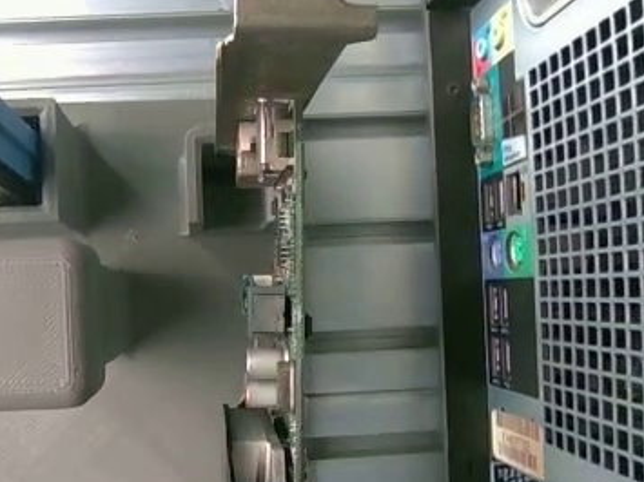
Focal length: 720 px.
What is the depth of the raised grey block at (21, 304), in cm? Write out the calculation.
Real size: about 3.0 cm
Opposite edges: (18, 237), (28, 411)
Size in the image = sqrt((28 - 18)^2 + (411 - 237)^2) = 174 px
Distance from the camera = focal length * real size / size in the image = 720 * 3.0 / 174 = 12.4 cm
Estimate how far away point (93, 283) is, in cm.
12.8
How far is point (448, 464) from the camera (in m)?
0.26
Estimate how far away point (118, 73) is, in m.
0.27
